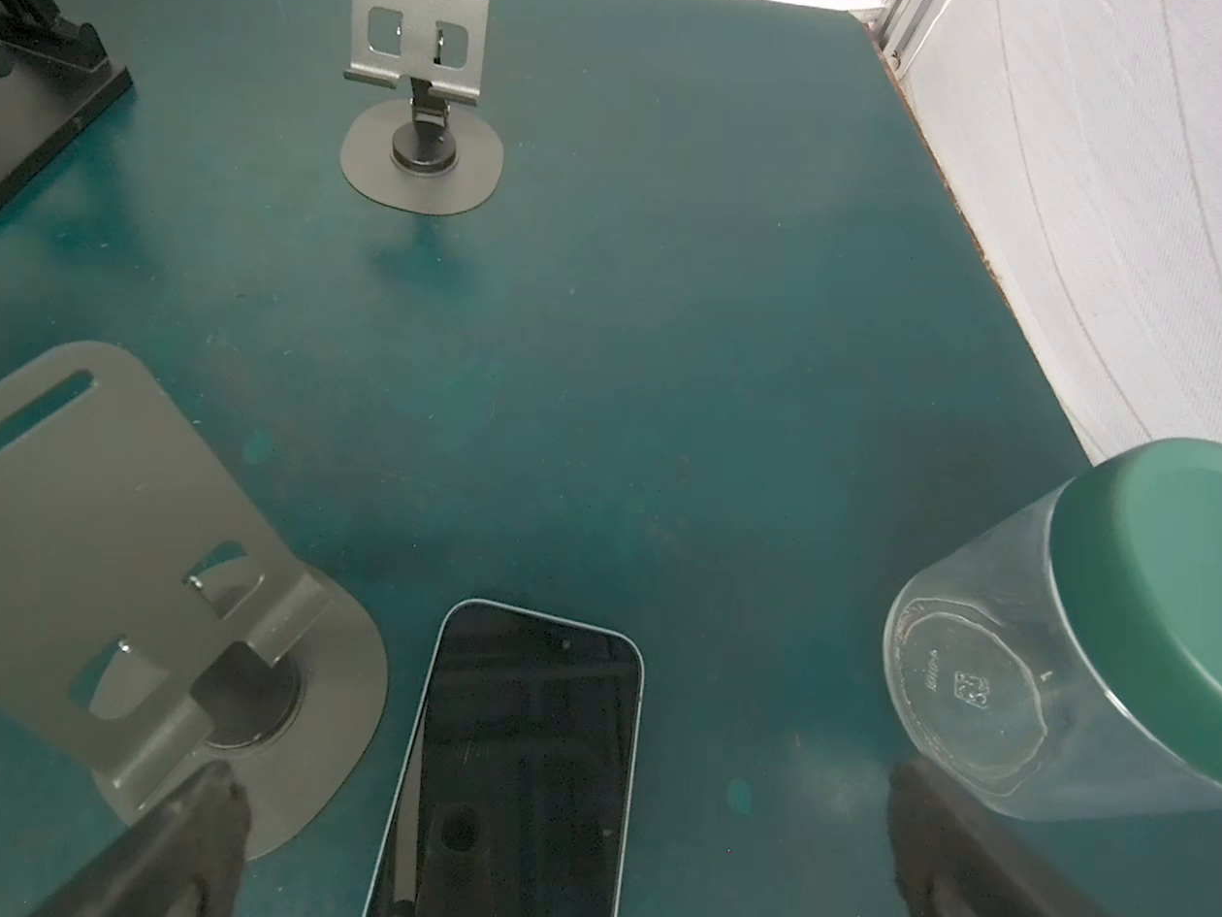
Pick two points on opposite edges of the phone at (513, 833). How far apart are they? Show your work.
Actual size ≈ 7.1 cm
Edge pixels: (393, 809), (622, 856)
Size in pixels = √((622 - 393)² + (856 - 809)²) = 234 px
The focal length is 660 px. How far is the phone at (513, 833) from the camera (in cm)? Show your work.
Depth = focal length · actual size / size in pixels = 660 · 7.1 / 234 = 20.0 cm
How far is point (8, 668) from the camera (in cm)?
12.8
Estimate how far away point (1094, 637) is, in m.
0.16
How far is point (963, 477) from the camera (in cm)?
30.6
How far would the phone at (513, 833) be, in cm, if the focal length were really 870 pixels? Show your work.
Depth = focal length · actual size / size in pixels = 870 · 7.1 / 234 = 26.4 cm
